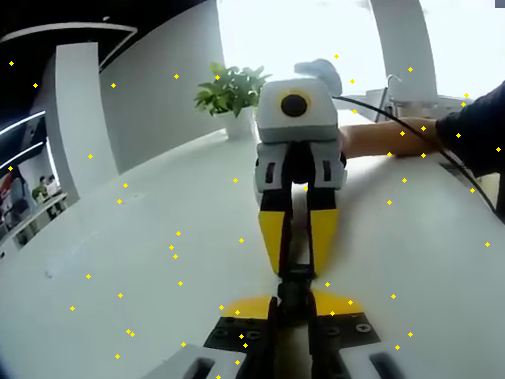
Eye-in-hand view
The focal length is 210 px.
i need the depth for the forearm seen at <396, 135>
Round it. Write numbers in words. Twenty-eight centimetres
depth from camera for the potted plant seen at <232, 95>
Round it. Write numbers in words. Eighty-four centimetres
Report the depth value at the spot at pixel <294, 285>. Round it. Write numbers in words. Twelve centimetres
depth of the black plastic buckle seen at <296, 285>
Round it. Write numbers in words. Twelve centimetres
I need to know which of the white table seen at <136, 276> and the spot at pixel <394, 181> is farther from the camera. The spot at pixel <394, 181>
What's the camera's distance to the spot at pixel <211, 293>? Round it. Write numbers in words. Fifteen centimetres
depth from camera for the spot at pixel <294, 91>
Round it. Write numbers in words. Fifteen centimetres
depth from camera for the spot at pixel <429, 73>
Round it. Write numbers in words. One hundred thirty-nine centimetres
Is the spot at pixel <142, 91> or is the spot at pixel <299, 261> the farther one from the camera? The spot at pixel <142, 91>
